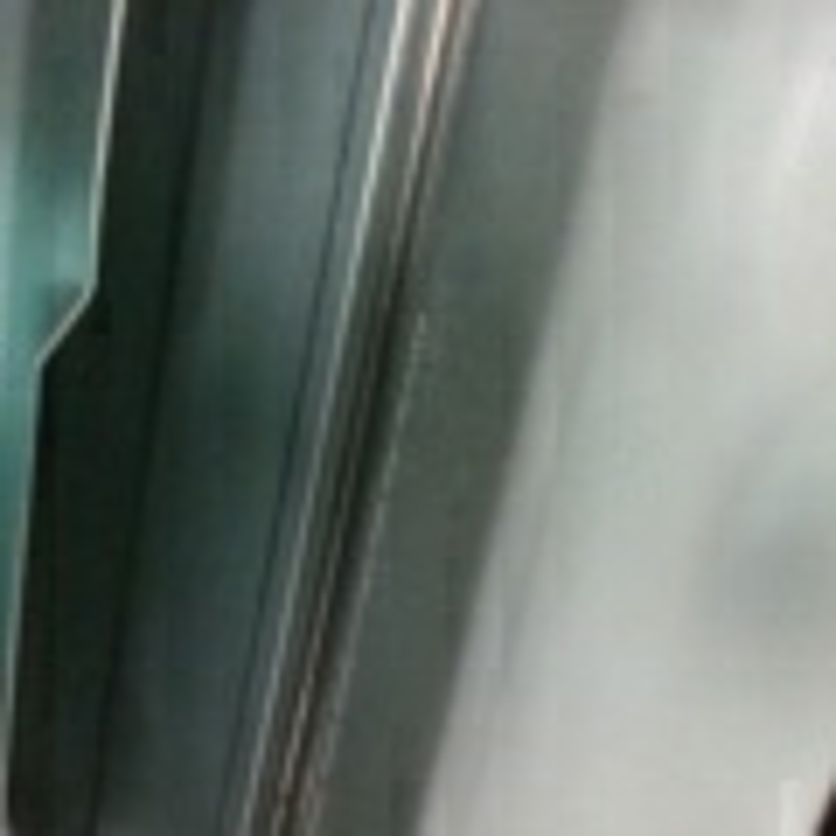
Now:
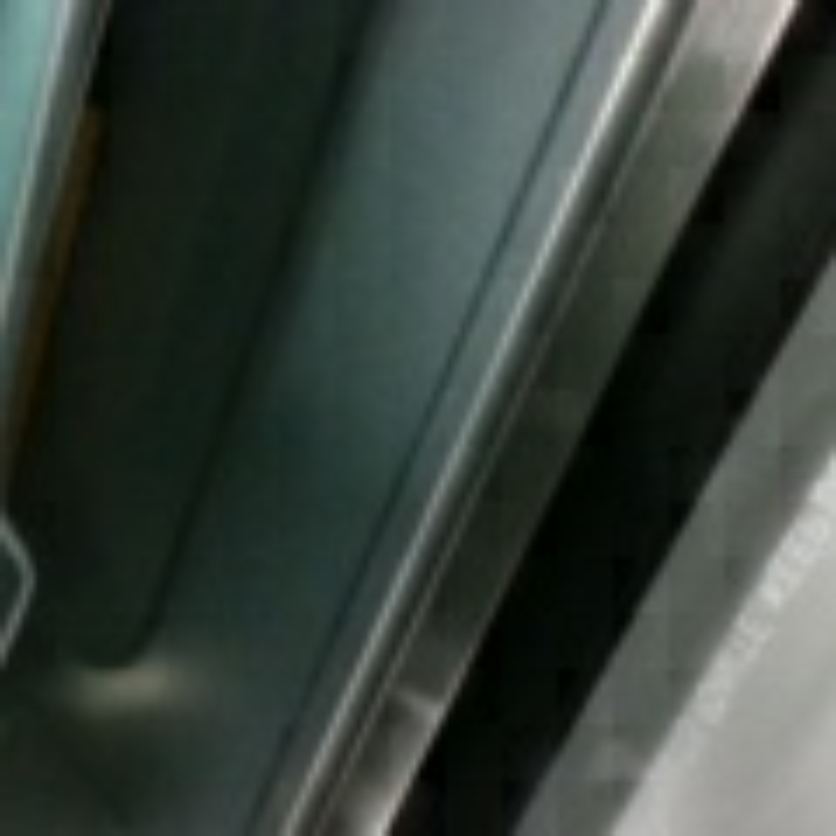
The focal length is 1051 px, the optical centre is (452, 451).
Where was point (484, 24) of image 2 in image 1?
[228, 431]
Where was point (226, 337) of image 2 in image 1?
[101, 633]
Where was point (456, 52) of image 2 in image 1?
[214, 447]
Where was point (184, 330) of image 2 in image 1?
[69, 631]
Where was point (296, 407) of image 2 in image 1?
[161, 673]
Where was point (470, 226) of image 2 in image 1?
[248, 549]
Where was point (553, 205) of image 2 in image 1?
[294, 538]
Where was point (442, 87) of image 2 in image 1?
[211, 467]
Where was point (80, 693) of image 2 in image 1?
out of view
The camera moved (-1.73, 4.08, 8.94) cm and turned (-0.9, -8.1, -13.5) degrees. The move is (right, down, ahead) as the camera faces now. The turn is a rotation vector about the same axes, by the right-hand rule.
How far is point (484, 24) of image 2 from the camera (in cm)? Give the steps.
Same point in image 1: (228, 431)
Lens distortion: small
With the camera's turn undone = (228, 431) rotated by (0.9, 8.1, 13.5) degrees = (391, 382)
Shift in y = 382 - 24 = 358 px
Pixels from centre = 382 - 451 = -69 px
Depth = (focal length * move down - pixels from centre * move ahead) / shift = (1051 * 4.08 - (-69) * 8.94) / 358 = (4288.08 - (-616.86)) / 358 = 4904.94 / 358 = 13.7 cm
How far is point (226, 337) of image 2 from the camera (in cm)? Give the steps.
Same point in image 1: (101, 633)
Lens distortion: small
With the camera's turn undone = (101, 633) rotated by (0.9, 8.1, 13.5) degrees = (230, 543)
Shift in y = 543 - 337 = 206 px
Pixels from centre = 543 - 451 = 92 px
Depth = (focal length * move down - pixels from centre * move ahead) / shift = (1051 * 4.08 - 92 * 8.94) / 206 = (4288.08 - 822.48) / 206 = 3465.6 / 206 = 16.8 cm
